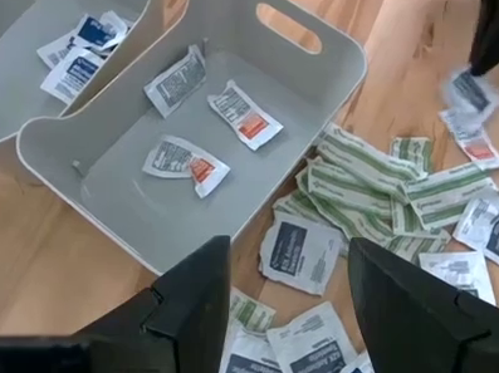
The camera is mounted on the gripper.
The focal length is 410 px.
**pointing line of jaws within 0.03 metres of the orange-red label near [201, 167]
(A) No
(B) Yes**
(A) No

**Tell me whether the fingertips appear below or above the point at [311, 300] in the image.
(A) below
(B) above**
(B) above

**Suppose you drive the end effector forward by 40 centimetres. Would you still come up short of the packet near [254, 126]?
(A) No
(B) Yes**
(A) No

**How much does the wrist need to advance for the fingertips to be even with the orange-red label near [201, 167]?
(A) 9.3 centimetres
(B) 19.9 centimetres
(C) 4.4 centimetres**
(B) 19.9 centimetres

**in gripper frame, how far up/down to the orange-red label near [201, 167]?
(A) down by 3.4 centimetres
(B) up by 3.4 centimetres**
(A) down by 3.4 centimetres

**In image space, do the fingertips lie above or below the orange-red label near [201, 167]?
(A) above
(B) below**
(B) below

